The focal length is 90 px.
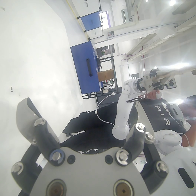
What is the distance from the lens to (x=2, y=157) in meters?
0.139

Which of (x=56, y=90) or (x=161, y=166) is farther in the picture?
(x=56, y=90)

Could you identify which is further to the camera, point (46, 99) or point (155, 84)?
point (155, 84)

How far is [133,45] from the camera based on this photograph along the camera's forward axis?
706.8 cm

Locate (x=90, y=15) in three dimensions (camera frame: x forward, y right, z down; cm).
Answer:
(377.1, -34.2, -367.6)

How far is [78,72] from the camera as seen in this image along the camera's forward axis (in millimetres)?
695

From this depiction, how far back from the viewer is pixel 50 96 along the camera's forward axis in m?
0.319

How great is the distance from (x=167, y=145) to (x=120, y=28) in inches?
262.04

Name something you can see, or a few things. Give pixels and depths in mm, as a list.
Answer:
- blue cabinet [85,69]: 699 mm

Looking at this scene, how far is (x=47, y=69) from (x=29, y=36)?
11.7 cm

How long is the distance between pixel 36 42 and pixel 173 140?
2.544ft

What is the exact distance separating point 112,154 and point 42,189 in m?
0.048

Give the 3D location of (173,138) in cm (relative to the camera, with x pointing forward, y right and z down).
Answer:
(48.0, 40.9, 21.8)

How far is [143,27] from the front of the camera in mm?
5174

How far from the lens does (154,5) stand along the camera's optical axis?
14.680 ft

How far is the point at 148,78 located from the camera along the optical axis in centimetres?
37.5

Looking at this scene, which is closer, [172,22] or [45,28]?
[45,28]

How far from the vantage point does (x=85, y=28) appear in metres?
4.536
